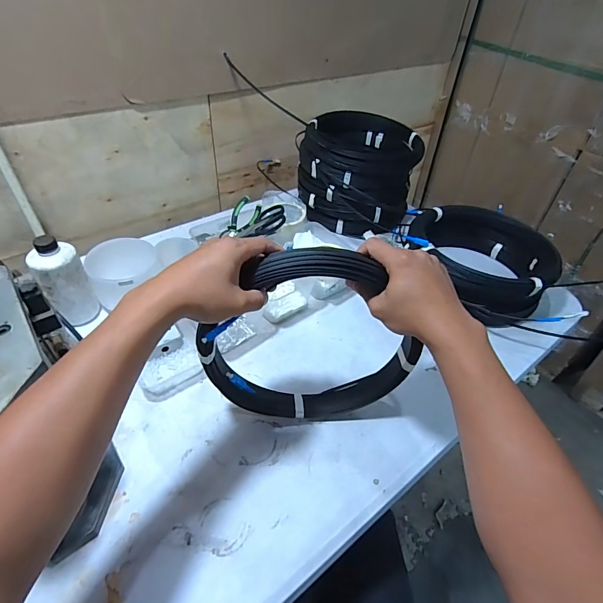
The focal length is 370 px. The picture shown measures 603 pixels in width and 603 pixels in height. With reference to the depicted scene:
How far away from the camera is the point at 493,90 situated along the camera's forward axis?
4.140ft

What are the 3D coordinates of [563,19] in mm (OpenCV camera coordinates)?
(741, -797, 1049)

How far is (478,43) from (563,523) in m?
1.462

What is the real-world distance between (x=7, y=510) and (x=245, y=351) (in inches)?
16.65

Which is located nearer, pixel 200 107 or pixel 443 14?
pixel 200 107

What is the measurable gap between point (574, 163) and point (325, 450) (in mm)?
1206

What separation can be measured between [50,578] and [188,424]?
214 millimetres

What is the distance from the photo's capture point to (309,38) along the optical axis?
0.972 meters

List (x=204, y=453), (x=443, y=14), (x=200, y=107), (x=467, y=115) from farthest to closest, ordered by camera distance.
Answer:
(x=467, y=115), (x=443, y=14), (x=200, y=107), (x=204, y=453)

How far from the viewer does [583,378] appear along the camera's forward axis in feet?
4.539

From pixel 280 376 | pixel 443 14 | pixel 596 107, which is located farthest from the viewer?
pixel 443 14

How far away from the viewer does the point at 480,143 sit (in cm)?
136.6

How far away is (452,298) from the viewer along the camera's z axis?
37.8cm

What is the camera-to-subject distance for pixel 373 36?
3.505 ft

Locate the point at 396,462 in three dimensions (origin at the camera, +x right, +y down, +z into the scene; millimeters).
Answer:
(130, 221, 507)

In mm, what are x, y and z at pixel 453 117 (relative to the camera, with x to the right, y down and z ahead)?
(576, -698, 1407)

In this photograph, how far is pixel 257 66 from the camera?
0.939 metres

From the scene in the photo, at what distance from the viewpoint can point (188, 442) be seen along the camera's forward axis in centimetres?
52.5

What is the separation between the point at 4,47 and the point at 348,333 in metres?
0.771

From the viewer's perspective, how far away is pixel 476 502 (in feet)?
1.089

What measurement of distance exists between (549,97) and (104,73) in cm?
123.7

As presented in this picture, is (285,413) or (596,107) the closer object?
(285,413)

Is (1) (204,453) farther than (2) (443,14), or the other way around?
(2) (443,14)
